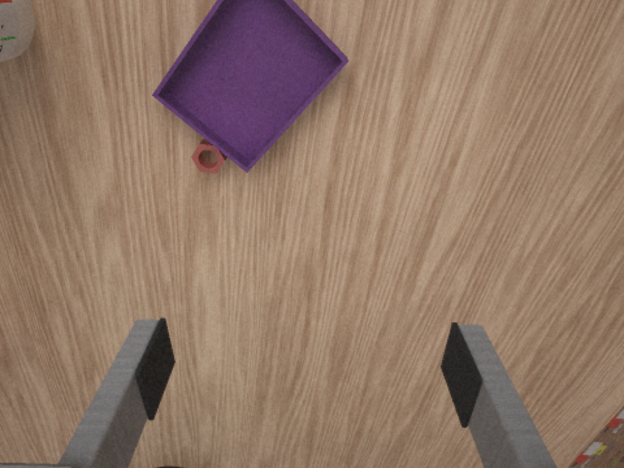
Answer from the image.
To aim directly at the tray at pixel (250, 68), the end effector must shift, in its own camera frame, up.
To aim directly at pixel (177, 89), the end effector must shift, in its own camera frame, up.
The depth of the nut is 26.8 centimetres.
